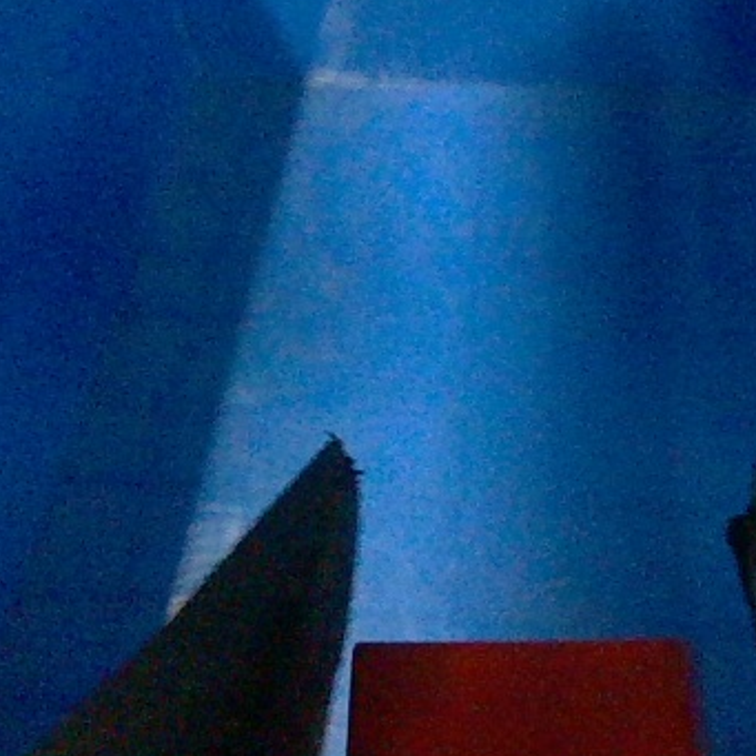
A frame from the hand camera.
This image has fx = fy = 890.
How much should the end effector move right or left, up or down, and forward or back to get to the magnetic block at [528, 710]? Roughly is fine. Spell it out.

left by zero centimetres, down by zero centimetres, back by three centimetres

